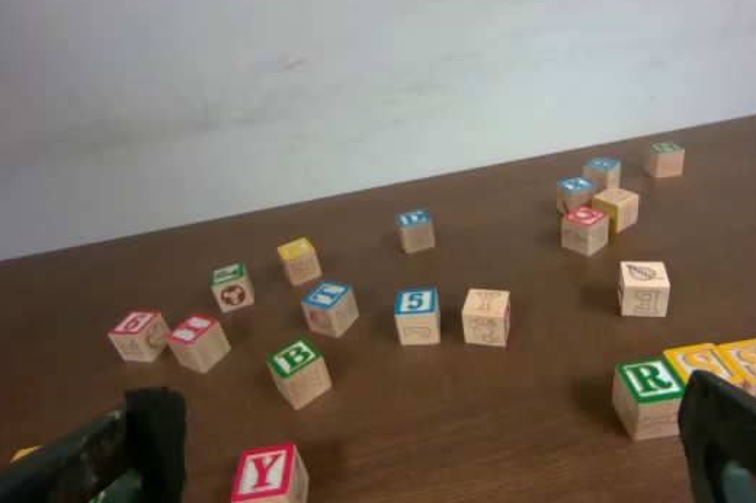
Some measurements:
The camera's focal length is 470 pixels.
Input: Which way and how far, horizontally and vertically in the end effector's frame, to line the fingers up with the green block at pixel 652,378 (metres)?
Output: Right by 0.132m / down by 0.112m
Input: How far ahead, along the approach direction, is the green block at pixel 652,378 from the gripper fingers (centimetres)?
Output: 13.2cm
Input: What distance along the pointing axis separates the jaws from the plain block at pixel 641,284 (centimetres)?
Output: 21.5cm
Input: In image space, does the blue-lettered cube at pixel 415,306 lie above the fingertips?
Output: Yep
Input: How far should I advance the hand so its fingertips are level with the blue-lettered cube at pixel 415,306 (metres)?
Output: 0.223m
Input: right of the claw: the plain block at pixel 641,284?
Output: Yep
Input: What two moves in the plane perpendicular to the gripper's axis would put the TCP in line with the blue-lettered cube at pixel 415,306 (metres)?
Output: Left by 0.002m / down by 0.124m
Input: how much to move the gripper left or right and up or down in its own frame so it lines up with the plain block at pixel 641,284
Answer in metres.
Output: Right by 0.158m / down by 0.100m
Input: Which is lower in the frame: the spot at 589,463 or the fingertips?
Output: The spot at 589,463
